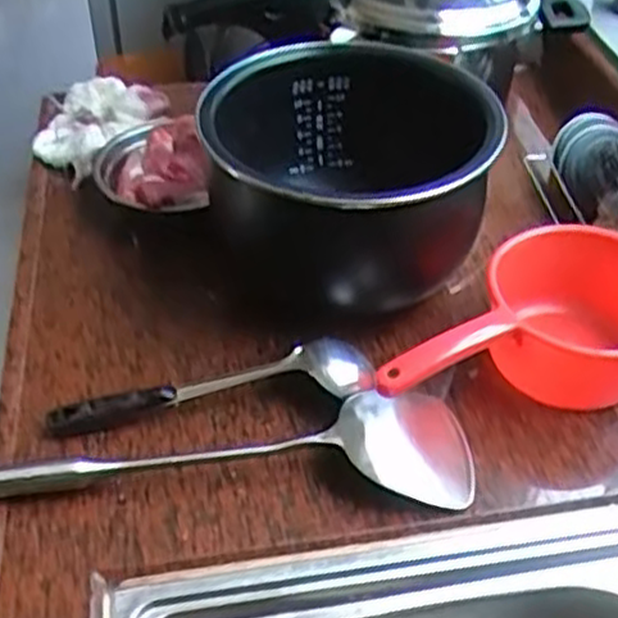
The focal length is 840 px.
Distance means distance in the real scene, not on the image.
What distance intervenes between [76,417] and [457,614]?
28.9 centimetres

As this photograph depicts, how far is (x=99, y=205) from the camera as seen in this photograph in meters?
0.768

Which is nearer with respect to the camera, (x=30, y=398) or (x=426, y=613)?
(x=426, y=613)

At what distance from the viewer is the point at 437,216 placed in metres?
0.640

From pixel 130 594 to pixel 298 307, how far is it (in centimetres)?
23.6

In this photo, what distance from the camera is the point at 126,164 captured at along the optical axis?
79.5 centimetres

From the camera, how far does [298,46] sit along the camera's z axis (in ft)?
2.220

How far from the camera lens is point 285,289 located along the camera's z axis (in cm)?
63.7

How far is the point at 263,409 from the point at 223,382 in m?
0.036

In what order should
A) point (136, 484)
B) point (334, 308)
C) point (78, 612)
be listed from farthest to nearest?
1. point (334, 308)
2. point (136, 484)
3. point (78, 612)

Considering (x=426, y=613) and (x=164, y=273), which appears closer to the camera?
(x=426, y=613)

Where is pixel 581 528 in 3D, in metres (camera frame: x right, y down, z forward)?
(0.184, 0.149, 0.561)

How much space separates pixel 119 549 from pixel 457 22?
54.9cm

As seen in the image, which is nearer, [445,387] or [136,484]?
[136,484]

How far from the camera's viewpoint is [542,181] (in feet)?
2.650

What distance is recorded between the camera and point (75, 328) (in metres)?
0.674

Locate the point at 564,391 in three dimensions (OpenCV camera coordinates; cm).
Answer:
(19.0, 6.1, 61.8)

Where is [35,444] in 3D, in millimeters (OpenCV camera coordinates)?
(-193, 96, 600)

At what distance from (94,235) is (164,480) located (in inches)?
11.23

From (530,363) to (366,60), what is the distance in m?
0.281

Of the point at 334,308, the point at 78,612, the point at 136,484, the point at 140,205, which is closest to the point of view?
the point at 78,612

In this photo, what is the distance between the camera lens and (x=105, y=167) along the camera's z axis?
79.2 cm

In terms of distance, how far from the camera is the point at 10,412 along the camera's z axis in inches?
24.04
